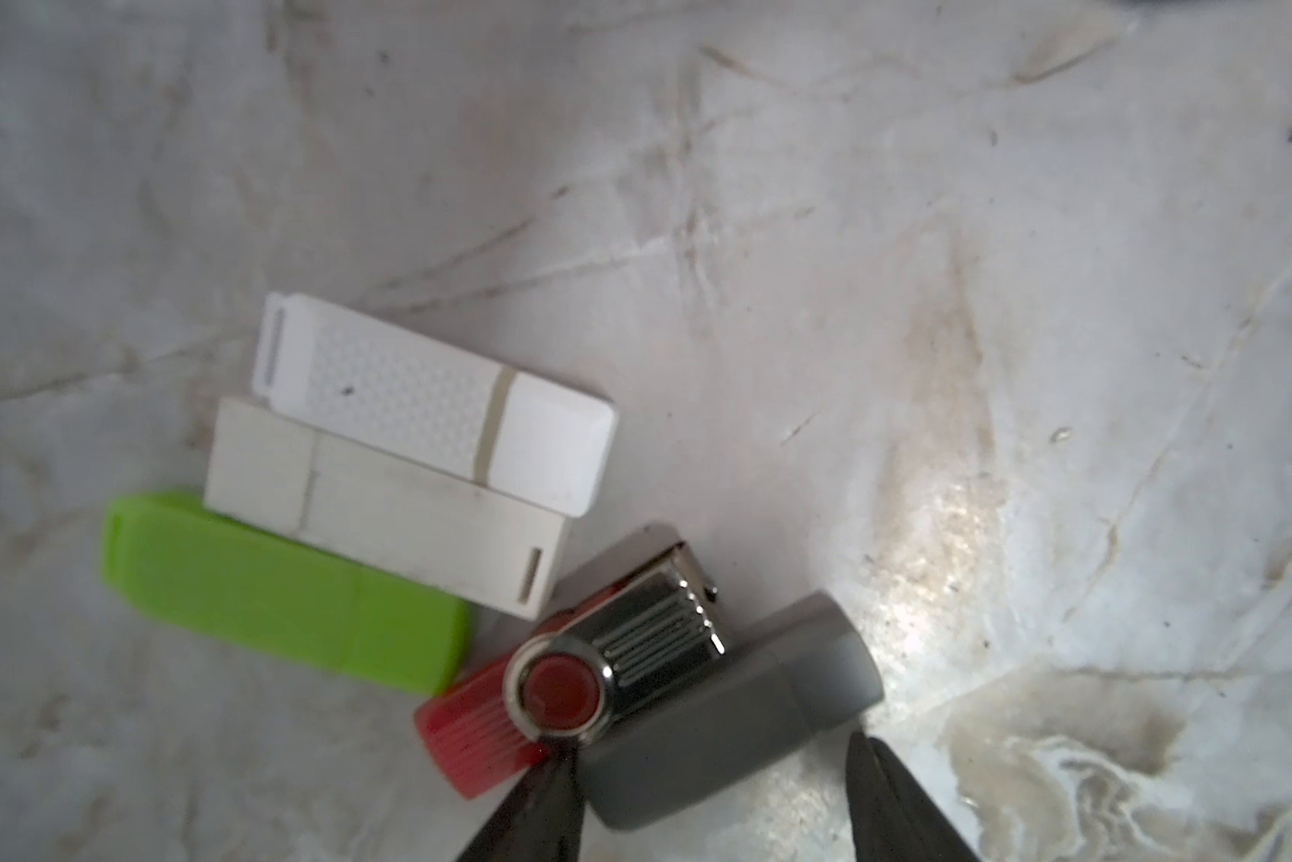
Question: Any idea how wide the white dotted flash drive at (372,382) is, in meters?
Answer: 0.016 m.

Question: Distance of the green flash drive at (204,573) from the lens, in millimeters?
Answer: 75 mm.

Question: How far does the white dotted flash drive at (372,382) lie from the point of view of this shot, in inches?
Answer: 2.9 in.

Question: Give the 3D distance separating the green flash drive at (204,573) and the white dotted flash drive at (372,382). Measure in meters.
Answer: 0.037 m.

